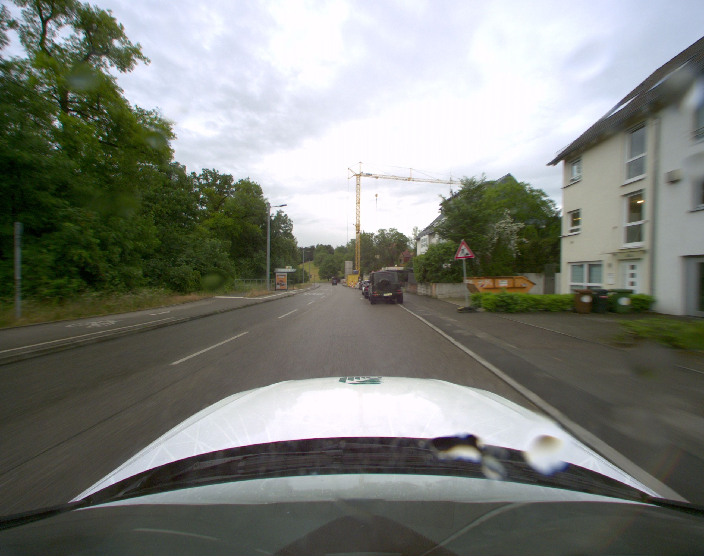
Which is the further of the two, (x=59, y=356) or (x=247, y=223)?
(x=247, y=223)

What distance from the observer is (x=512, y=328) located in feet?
23.7

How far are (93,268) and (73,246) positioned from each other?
4.18 ft

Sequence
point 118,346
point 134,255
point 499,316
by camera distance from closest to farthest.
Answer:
point 118,346
point 499,316
point 134,255

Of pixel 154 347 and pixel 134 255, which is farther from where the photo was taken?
pixel 134 255

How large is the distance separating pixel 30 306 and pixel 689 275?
22512mm

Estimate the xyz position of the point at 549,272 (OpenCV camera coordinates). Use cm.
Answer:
(1198, -22, 1639)

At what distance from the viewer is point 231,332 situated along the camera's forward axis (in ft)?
26.6

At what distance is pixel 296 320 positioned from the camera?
998cm

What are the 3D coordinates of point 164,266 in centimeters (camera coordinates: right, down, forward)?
(-1374, -69, 1880)

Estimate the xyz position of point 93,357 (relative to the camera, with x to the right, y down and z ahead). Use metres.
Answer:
(-5.53, 1.69, 5.54)

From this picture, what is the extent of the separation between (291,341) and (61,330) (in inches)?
266

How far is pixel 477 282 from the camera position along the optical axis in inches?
592

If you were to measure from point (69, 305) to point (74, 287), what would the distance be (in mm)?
805

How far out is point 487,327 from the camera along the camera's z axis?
741cm

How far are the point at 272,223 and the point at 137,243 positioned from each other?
105 ft

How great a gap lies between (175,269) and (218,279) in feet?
13.0

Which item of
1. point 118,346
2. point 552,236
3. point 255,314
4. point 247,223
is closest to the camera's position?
point 118,346

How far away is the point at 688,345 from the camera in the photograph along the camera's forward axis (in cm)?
499

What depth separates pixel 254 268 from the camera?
117 ft

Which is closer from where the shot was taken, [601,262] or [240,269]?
[601,262]

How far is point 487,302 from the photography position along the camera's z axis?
1070cm

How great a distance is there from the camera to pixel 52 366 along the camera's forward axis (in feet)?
16.5
